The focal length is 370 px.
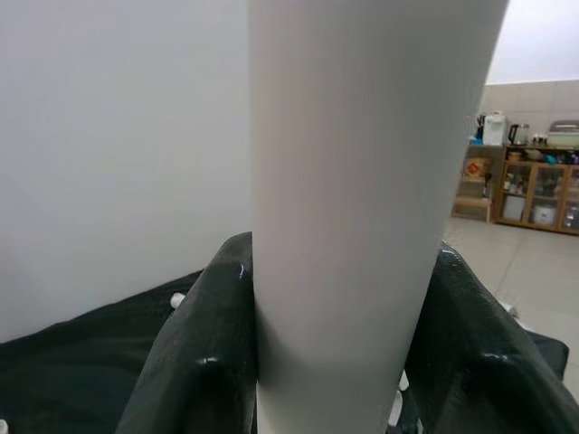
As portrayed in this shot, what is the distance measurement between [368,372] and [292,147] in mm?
44

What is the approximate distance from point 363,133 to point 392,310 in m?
0.030

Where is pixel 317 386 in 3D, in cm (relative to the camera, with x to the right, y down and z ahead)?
(0.4, 3.2, 6.9)

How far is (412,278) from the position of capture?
6.1 centimetres

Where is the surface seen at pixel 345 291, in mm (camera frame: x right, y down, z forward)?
(8, 12, 59)

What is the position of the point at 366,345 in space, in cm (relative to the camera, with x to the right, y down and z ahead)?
(1.3, 2.3, 6.5)

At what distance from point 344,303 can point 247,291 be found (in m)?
0.018

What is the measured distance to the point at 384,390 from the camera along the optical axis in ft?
0.240

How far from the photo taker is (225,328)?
0.057 meters

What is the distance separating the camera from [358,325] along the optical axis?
6.2 centimetres

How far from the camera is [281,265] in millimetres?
61

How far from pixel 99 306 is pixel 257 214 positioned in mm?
728

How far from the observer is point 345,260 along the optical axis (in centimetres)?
5.7

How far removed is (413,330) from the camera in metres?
0.069

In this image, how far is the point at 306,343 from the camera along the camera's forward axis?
65mm

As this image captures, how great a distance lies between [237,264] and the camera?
0.071m

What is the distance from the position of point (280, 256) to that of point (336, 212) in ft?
0.041
